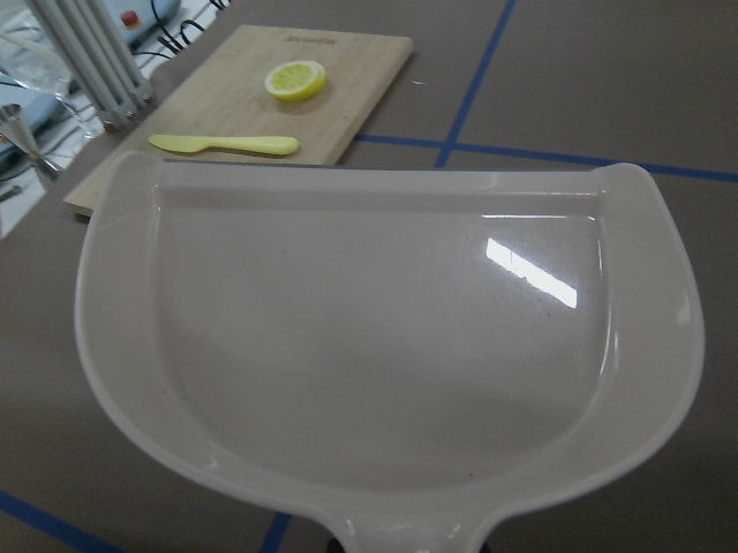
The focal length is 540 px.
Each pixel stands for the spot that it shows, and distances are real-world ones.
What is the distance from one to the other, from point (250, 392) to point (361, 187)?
10.5 cm

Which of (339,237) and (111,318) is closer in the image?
(111,318)

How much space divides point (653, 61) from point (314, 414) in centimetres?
50.6

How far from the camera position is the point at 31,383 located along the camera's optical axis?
42.2 centimetres

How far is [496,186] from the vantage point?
0.248m

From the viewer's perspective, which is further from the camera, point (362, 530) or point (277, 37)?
point (277, 37)

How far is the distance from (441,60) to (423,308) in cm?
44.3

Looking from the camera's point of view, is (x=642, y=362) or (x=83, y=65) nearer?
(x=642, y=362)

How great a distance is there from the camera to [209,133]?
0.553 m

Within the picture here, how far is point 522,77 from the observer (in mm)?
544

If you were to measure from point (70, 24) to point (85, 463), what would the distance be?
428 mm

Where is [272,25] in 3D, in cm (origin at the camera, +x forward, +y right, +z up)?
(70.1, -12.7, 33.2)

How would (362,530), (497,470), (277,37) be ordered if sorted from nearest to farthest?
(362,530) < (497,470) < (277,37)

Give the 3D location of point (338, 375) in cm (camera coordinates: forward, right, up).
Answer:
(22.0, -1.3, -3.9)

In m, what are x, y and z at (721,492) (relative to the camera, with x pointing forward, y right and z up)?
(0.293, 0.193, -0.117)

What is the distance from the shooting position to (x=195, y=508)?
1.113ft

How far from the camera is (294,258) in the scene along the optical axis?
9.50 inches

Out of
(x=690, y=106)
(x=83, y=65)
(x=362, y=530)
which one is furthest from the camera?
(x=83, y=65)

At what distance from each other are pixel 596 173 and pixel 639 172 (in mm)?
19

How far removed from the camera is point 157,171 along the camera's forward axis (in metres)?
0.253

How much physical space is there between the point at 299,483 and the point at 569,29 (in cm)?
57.5

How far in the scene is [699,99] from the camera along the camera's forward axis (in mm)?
478

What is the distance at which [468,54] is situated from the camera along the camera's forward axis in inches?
23.10
